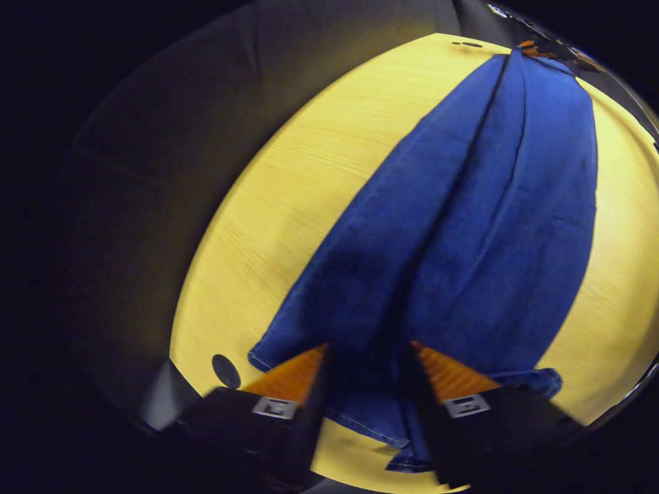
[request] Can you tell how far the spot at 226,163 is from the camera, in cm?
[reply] 19.6cm
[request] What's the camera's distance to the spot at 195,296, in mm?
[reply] 228mm
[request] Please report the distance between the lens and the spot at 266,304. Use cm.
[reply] 18.9cm
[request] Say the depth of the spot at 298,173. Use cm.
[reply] 20.2cm
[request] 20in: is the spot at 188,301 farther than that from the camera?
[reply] No
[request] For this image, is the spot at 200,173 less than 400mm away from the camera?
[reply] Yes
